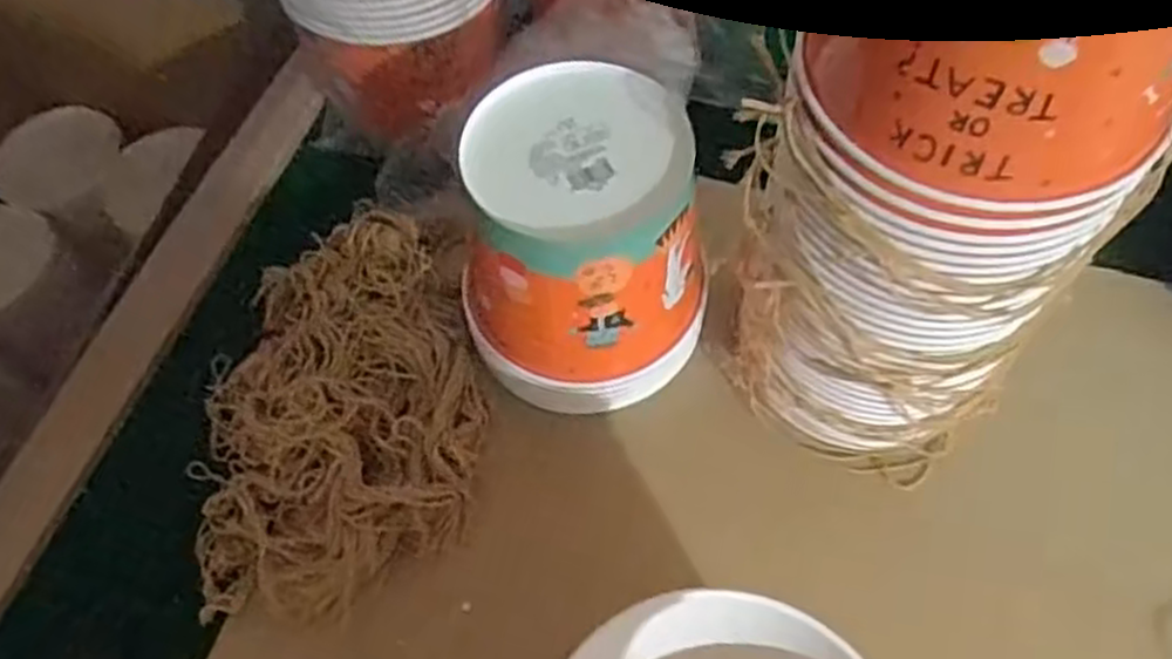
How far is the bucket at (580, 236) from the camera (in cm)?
57.0
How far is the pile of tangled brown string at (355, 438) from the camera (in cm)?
59.5
